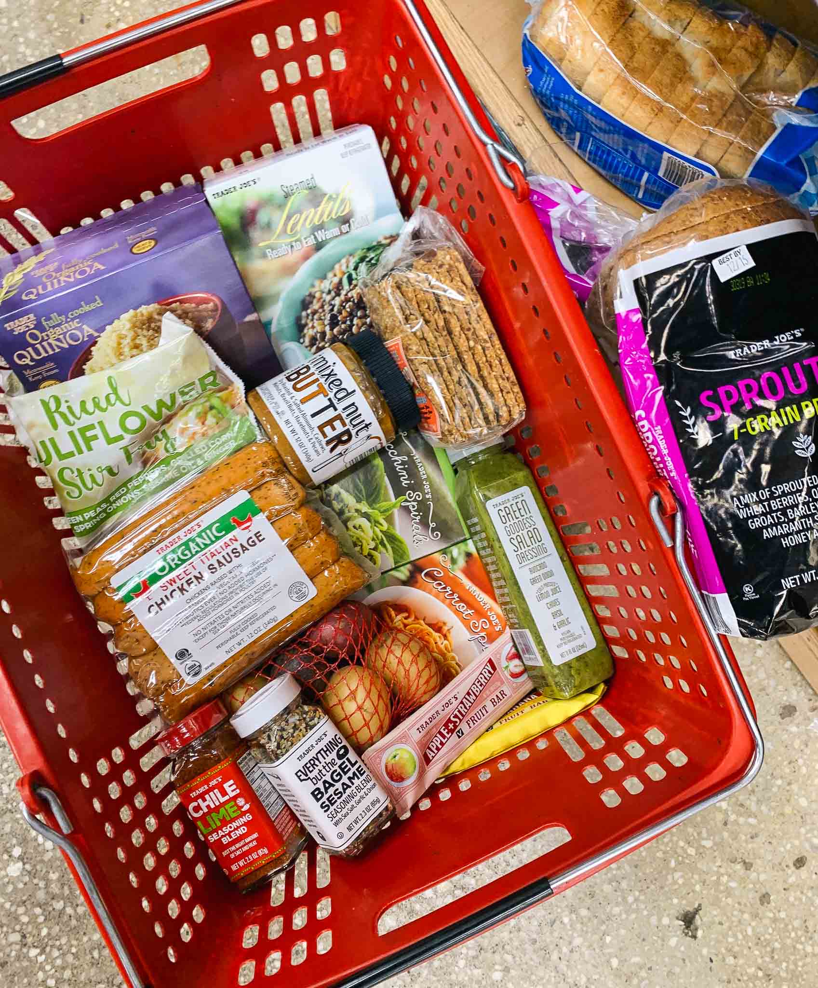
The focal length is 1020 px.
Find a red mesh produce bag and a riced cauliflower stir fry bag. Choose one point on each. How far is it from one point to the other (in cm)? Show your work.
Red mesh produce bag: pixel (359, 670), depth ≈ 63.6 cm
Riced cauliflower stir fry bag: pixel (134, 430), depth ≈ 63.4 cm
Gap in the image plane ≈ 20.5 cm
Depth gap = 63.6 − 63.4 = 0.2 cm
Distance = √(gap in the image plane² + depth gap²) = √(20.5² + 0.2²) = 20.5 cm
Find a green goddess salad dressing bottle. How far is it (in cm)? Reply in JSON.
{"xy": [530, 574], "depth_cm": 65.3}
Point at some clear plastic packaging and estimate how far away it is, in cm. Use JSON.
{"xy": [443, 334], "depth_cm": 63.1}
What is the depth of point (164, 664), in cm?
59.0
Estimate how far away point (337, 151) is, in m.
0.665
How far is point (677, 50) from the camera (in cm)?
63.3
